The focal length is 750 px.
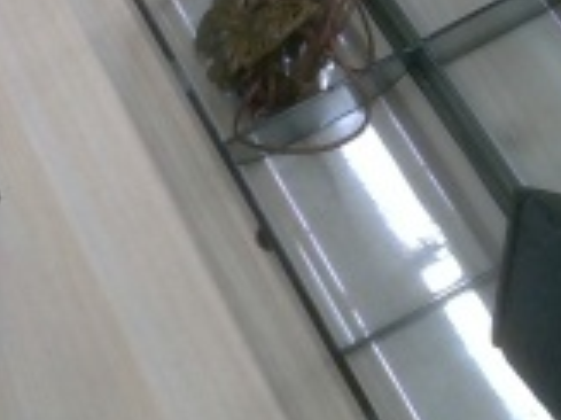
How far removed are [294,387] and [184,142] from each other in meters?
0.074

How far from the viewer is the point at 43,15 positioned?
22.2cm

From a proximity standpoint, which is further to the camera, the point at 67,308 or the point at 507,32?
the point at 507,32

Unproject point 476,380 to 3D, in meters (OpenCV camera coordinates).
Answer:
(0.049, 0.043, 0.202)

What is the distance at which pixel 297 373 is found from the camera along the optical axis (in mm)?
201

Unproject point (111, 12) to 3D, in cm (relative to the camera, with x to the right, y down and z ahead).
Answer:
(-5.2, -6.1, 22.3)

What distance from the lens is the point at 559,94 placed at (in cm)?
22.0

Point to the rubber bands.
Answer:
(287, 8)

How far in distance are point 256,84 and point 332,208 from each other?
40 millimetres

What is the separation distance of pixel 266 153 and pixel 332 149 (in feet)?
0.060

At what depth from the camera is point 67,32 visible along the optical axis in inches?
8.69

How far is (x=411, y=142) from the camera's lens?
21.5 cm

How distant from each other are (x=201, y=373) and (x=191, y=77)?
85mm

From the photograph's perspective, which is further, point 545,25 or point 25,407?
point 545,25

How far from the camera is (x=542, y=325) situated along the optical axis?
96mm

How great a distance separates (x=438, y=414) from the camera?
7.87 inches

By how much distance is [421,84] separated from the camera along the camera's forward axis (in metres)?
0.218
